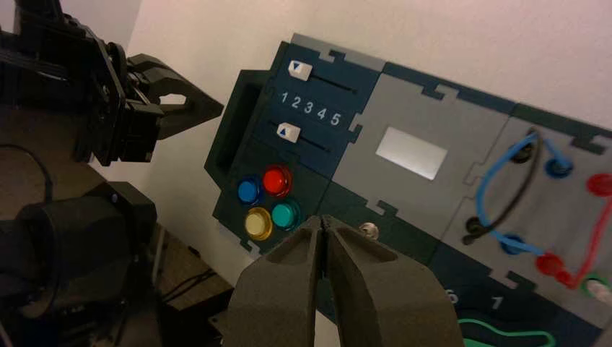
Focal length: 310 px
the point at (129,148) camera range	18.8 centimetres
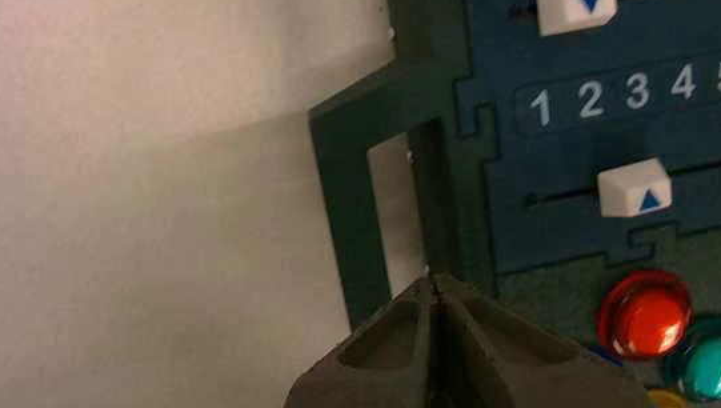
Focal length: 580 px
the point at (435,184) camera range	19.2 centimetres
